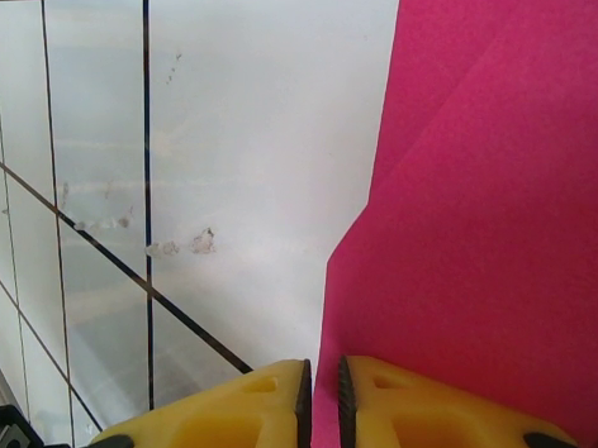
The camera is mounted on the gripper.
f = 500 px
Find the depth of the surface at x=331, y=386. Answer: 9.6 cm or so.
Guess how far the surface at x=517, y=366 is from the lens. Answer: Roughly 6.9 cm from the viewpoint.
Compute the depth of the surface at x=425, y=223 in camera coordinates. Answer: About 7.6 cm from the camera.
